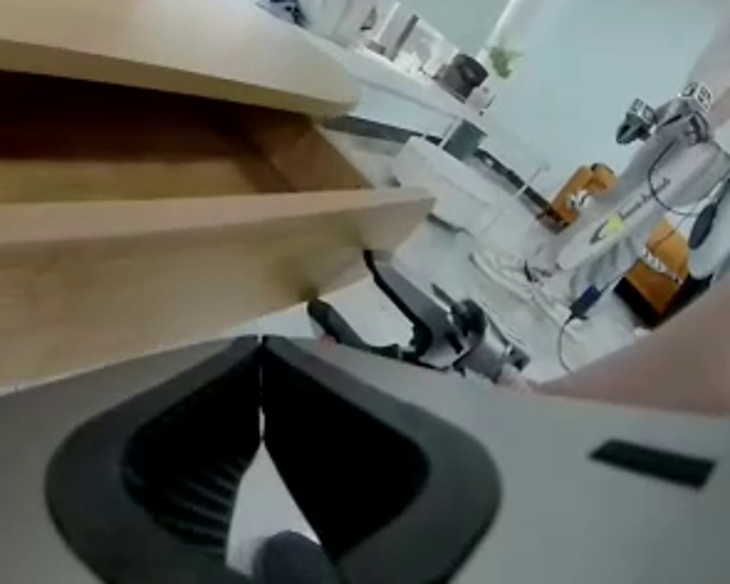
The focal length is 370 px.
The point at 149,115 lies at roughly 0.27 meters from the camera.
Looking through the camera, the point at 528,201 is about 3.26 meters away.
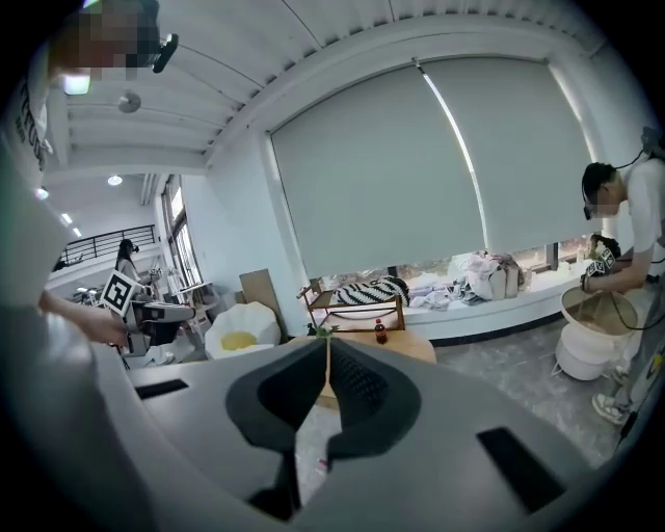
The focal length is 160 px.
The dark bottle at 381,334 lies at roughly 0.83 meters from the camera.
Looking through the camera, the wooden desk at 417,346 is about 0.74 meters away.
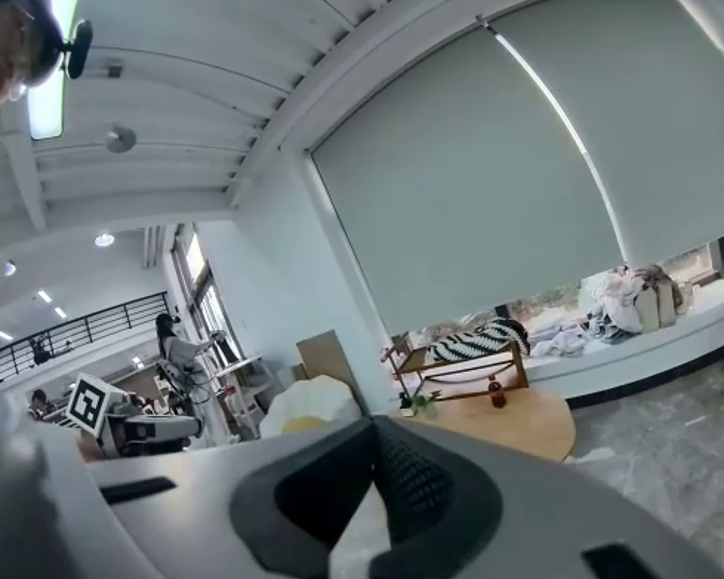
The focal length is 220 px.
The point at 313,188 lies at roughly 1.82 meters from the camera.
Looking through the camera, the table at 536,419 is about 0.63 meters away.
